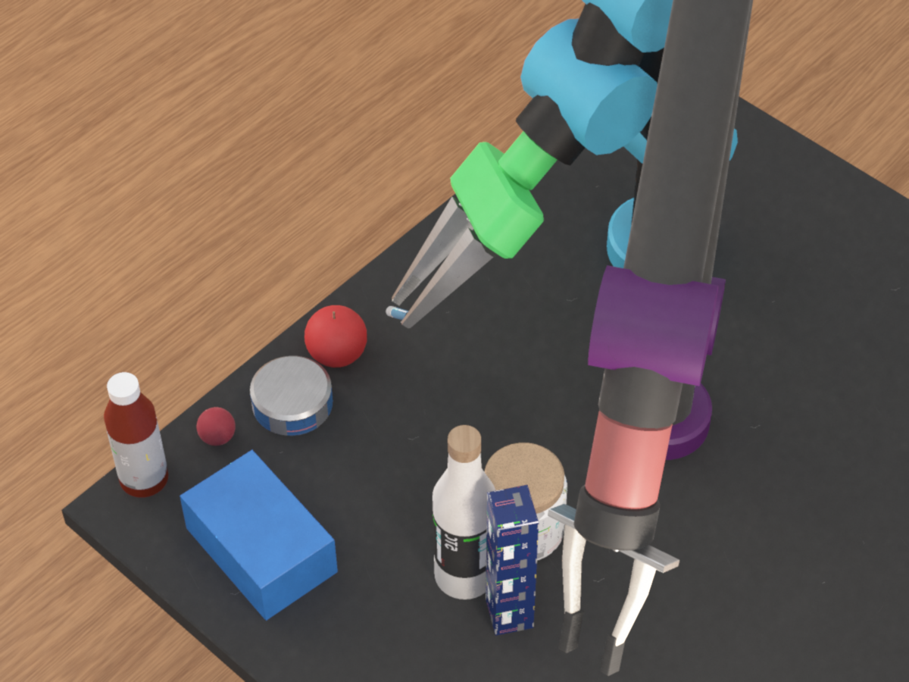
Question: Now find how far the battery at pixel 396,312 is from the surface at 622,116. (Unit: feet) A rough figure will do. Reply in plain English.
Answer: About 1 foot, straight-line.

Question: How far is the ball at pixel 216,426 from where the picture was taken (feet)? A rough figure will do. Reply in plain English.
Answer: I'd say 7 feet.

Question: How far back from the lens is the bottle at pixel 135,438 (feet)? A rough figure will do. Reply in plain English.
Answer: 6 feet or so.

